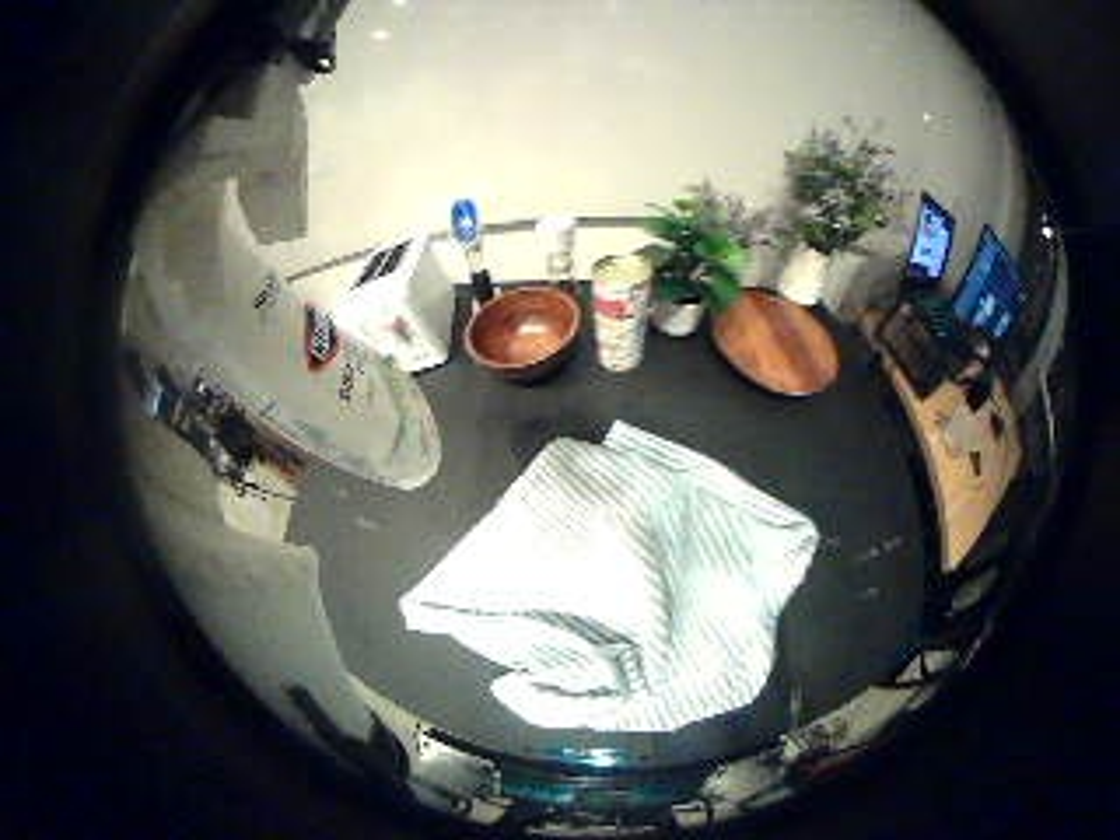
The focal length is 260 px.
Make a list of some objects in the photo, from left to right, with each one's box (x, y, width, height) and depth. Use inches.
- white box: [332, 234, 123, 137]; 13.9 in
- blue brush: [452, 200, 42, 104]; 14.1 in
- brown wooden bowl: [466, 287, 115, 95]; 19.3 in
- white bottle: [536, 217, 42, 73]; 15.5 in
- cylindrical can: [592, 256, 62, 115]; 12.4 in
- green potted plant: [640, 182, 109, 154]; 14.6 in
- wooden desk: [714, 290, 126, 106]; 16.9 in

